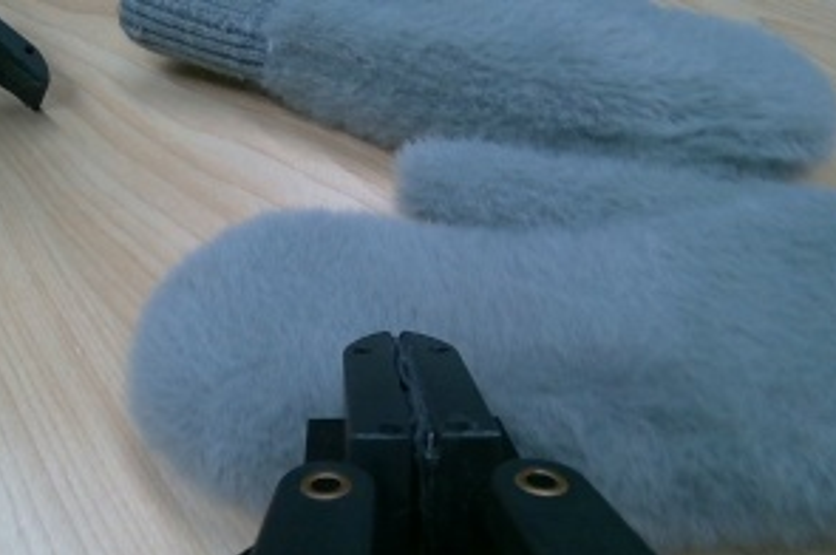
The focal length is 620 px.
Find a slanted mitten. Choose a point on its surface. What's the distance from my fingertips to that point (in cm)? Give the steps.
Where the fingertips would meet: at (390, 375), depth ≈ 11.2 cm
Slanted mitten: at (627, 77), depth ≈ 16.0 cm
Ahead = object depth - fingertip depth = 16.0 - 11.2 = 4.8 cm
Right of the fingertips ≈ 6.6 cm
Down from the fingertips ≈ -7.5 cm
Straight-line distance = √(ahead² + right² + down²) = √(4.8² + 6.6² + (-7.5)²) = 11.1 cm
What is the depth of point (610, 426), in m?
0.121
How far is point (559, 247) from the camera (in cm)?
16.1
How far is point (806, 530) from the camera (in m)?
0.111
